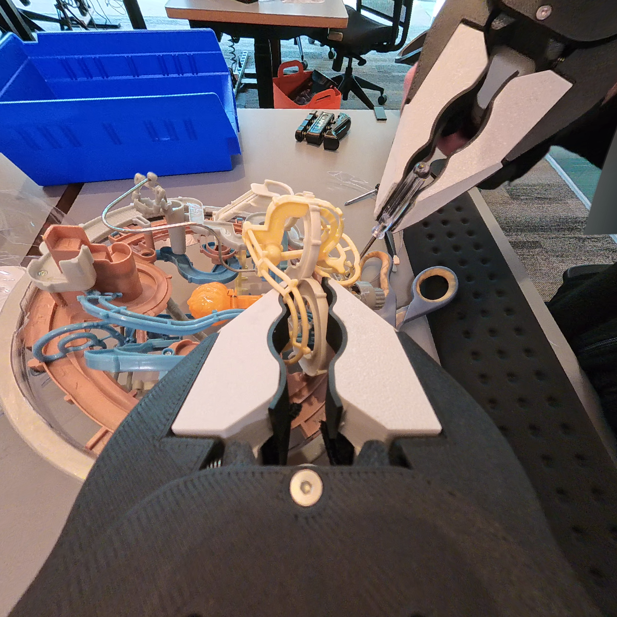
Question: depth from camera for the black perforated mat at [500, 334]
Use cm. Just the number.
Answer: 25

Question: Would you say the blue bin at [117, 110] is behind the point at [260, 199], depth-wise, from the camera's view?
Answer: yes

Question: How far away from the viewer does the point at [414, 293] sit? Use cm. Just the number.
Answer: 27

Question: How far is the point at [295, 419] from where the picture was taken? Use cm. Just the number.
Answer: 14

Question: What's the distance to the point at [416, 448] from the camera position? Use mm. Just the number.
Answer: 59

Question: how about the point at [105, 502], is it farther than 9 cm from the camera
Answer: no

